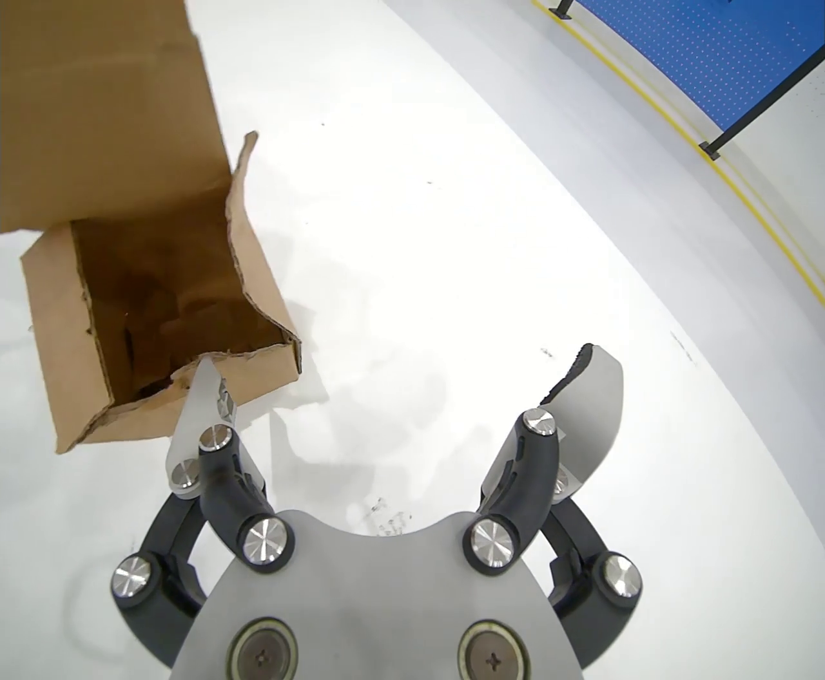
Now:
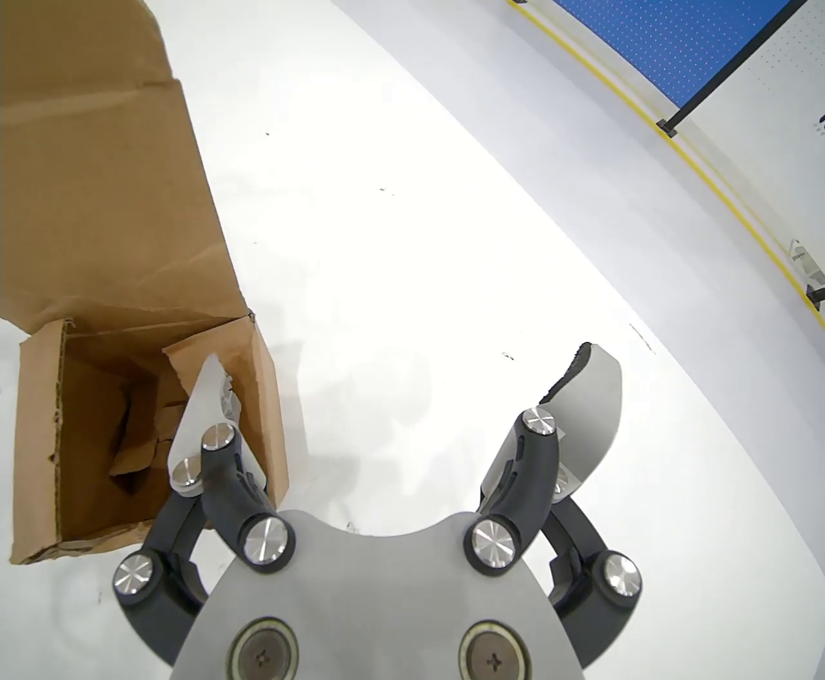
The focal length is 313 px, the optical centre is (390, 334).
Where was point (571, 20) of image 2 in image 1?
[615, 38]
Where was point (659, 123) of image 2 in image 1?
[701, 145]
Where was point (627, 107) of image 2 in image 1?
[669, 127]
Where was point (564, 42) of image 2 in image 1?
[607, 59]
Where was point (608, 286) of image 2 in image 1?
[645, 299]
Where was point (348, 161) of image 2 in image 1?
[388, 155]
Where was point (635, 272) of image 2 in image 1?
[669, 295]
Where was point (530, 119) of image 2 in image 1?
[568, 134]
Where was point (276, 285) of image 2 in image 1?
[311, 269]
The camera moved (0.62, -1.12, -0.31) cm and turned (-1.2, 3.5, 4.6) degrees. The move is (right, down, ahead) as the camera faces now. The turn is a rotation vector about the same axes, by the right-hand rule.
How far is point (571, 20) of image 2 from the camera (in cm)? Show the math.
Match in image 1: (615, 38)
Lens distortion: too large to triangulate
Estimated depth ≈ 181.0 cm
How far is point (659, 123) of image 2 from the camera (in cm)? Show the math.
Match in image 1: (701, 145)
Lens distortion: too large to triangulate
Estimated depth ≈ 177.1 cm
